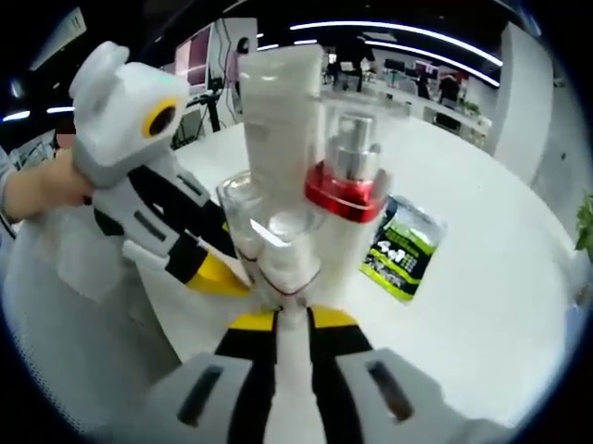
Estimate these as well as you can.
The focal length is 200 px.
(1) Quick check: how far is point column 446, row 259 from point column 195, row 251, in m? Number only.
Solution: 0.270
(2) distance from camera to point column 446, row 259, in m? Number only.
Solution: 0.190
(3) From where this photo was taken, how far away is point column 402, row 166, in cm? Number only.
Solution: 35.3
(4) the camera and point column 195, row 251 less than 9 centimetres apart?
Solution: no
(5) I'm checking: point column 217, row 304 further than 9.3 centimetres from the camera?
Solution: yes
